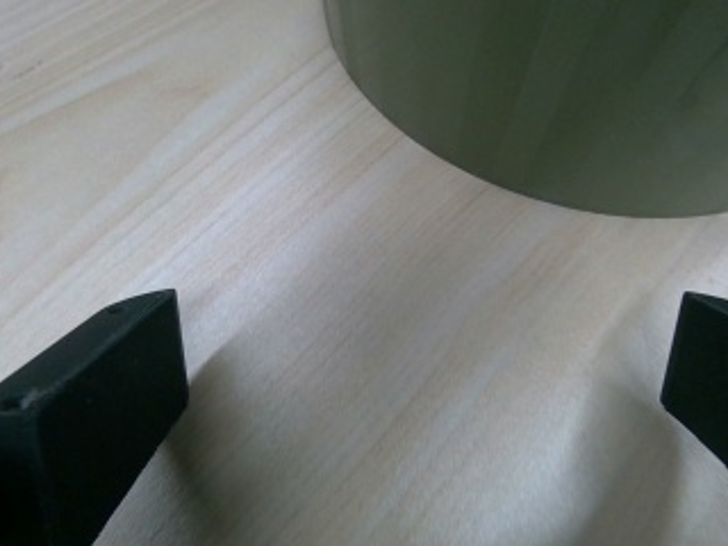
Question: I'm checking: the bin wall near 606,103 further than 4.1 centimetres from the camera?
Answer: yes

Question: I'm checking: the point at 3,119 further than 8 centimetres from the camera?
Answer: yes

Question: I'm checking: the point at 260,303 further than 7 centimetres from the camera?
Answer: yes

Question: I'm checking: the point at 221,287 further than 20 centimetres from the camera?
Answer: no

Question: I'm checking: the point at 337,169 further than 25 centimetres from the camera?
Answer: no

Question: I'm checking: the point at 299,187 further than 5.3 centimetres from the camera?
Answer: yes

